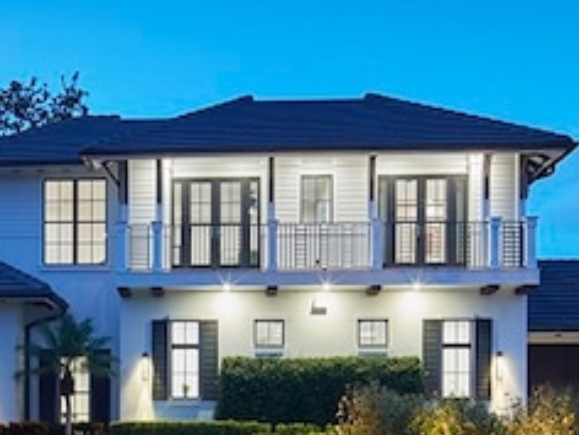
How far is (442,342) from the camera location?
2036cm

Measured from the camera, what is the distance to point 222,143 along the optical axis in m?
20.7

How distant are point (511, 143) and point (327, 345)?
19.4ft

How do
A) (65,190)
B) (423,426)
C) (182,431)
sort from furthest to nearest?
(65,190) > (182,431) > (423,426)

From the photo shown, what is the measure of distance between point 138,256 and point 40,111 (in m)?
20.4

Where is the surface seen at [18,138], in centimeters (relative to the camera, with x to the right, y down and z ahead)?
(-713, -203, 2537)

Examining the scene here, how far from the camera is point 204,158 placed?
70.4ft

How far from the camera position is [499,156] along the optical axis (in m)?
20.8

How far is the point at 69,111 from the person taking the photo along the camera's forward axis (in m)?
39.9

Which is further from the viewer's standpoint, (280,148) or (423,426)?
(280,148)

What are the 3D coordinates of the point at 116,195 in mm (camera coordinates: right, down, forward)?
(-4102, -497, 22643)

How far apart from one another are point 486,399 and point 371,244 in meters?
4.19

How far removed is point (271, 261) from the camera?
67.4 feet

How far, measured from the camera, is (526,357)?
68.1ft

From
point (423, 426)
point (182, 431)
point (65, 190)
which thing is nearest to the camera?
point (423, 426)

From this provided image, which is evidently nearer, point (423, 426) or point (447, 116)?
point (423, 426)

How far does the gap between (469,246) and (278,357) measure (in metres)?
4.84

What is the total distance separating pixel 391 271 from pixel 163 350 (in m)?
5.39

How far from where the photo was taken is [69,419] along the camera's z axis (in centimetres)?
2004

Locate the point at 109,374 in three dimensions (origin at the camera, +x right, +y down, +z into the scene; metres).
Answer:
(-4.01, 3.51, 20.84)

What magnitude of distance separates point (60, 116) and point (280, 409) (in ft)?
76.9

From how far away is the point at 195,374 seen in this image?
68.2 ft
